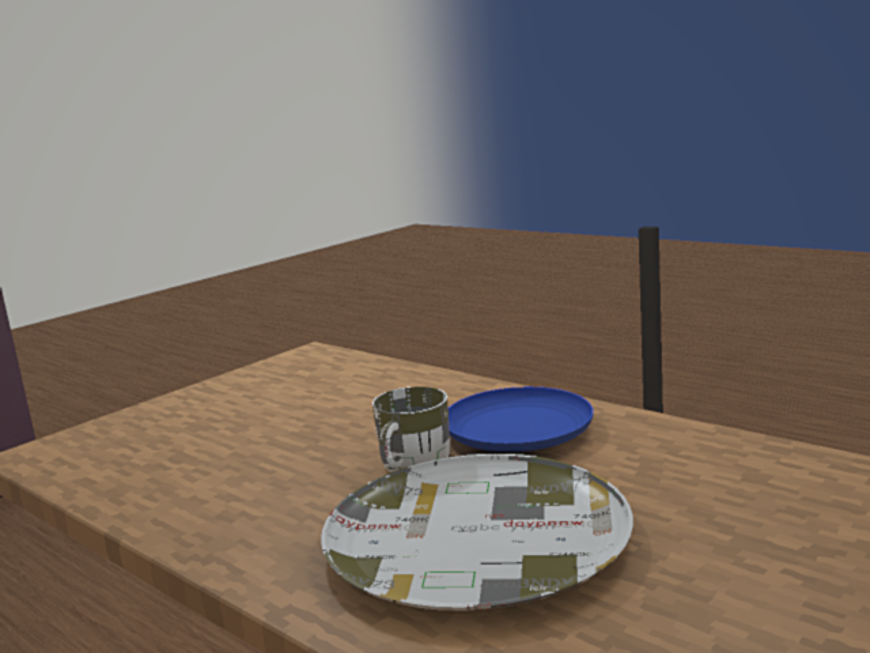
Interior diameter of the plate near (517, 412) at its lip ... 15.8 centimeters
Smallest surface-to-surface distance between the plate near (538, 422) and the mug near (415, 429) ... 0.6 centimeters
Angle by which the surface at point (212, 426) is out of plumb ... 90°
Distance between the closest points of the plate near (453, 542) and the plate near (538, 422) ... 1.9 centimeters
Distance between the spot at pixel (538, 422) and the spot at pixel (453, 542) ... 26.5 centimeters
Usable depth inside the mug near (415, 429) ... 6.4 centimeters
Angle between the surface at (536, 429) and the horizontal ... 0°
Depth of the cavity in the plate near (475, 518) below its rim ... 1.4 centimeters
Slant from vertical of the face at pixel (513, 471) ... 67°
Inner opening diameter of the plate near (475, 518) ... 25.4 centimeters
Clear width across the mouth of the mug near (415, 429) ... 7.3 centimeters
